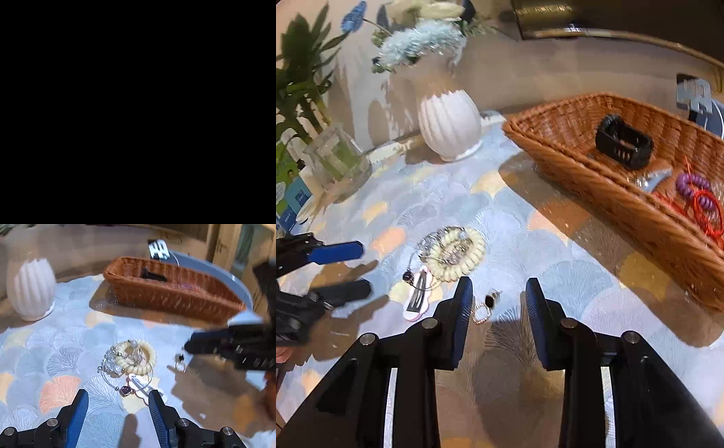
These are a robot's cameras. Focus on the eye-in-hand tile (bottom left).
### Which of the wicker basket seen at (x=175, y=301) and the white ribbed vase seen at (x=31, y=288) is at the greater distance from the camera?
The wicker basket is more distant.

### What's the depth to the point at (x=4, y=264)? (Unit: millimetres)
Estimated at 207 millimetres.

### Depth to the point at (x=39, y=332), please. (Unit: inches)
Around 8 inches.

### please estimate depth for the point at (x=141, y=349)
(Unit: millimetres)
Depth: 211 millimetres.

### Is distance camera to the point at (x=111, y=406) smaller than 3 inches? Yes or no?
no

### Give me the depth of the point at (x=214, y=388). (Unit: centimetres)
Maybe 18 centimetres.

